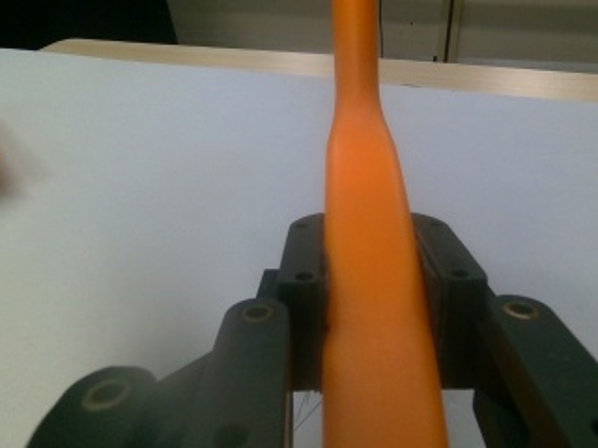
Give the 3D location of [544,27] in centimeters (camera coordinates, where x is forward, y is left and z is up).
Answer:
(114.6, -73.1, 58.7)

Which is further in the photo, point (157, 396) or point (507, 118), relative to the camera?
point (507, 118)

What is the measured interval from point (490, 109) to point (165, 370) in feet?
0.95

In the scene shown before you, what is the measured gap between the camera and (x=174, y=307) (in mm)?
209

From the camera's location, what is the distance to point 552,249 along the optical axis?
20.1 cm

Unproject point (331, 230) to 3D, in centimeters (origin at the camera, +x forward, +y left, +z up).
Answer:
(10.0, -0.8, -0.2)

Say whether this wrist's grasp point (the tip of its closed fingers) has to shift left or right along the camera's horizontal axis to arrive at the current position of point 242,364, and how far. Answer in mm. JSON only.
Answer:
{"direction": "left", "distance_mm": 26}

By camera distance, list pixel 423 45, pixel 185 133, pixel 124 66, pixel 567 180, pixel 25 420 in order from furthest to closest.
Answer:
1. pixel 423 45
2. pixel 124 66
3. pixel 185 133
4. pixel 567 180
5. pixel 25 420

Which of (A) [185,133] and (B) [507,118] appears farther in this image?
(A) [185,133]

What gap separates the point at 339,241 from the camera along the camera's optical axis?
0.311 feet

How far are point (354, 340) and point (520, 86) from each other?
0.38 metres

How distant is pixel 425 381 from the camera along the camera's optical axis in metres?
0.07

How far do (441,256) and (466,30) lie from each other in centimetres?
141.7

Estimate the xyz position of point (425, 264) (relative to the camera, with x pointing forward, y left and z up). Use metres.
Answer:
(0.087, -0.028, -0.009)

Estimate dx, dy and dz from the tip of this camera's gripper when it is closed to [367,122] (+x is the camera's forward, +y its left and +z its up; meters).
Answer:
(0.035, -0.007, 0.045)

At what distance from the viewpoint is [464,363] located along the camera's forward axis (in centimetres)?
7.8

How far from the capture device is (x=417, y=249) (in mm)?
94

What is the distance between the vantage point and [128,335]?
0.660 ft

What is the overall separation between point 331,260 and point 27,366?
0.18 m

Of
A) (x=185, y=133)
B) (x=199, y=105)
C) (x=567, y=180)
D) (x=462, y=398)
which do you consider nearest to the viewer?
(x=462, y=398)

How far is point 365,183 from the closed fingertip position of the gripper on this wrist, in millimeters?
20

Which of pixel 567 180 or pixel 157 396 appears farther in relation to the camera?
pixel 567 180

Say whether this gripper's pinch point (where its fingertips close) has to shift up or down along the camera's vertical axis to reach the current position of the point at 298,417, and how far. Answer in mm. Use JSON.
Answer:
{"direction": "down", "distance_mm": 68}

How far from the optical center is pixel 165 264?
0.23 metres

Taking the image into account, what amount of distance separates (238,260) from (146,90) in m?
0.27

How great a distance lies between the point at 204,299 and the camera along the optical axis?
0.691 feet
